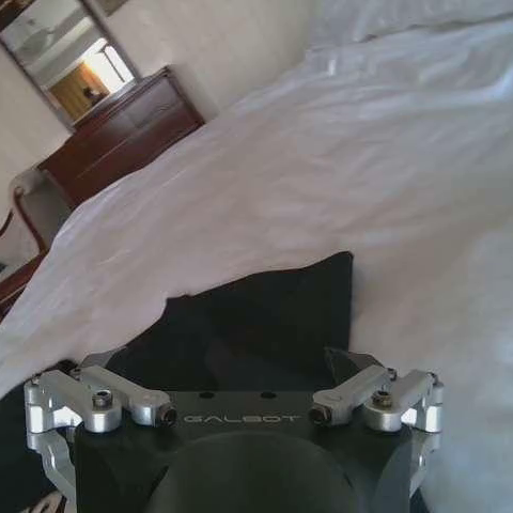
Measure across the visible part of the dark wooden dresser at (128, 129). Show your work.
Actual span ~ 109.0 cm
Opposite edges: (54, 179), (184, 93)
Apparent span = sqrt((184 - 54)**2 + (179 - 93)**2) = 156 px
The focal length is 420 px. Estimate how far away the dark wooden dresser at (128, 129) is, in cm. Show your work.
Depth = focal length * actual span / apparent span = 420 * 109.0 / 156 = 293.5 cm
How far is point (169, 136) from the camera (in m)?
2.87
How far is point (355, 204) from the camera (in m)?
0.43
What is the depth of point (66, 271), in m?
0.88
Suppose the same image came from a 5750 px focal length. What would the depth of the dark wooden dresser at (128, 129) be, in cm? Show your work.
Depth = focal length * actual span / apparent span = 5750 * 109.0 / 156 = 4017.6 cm
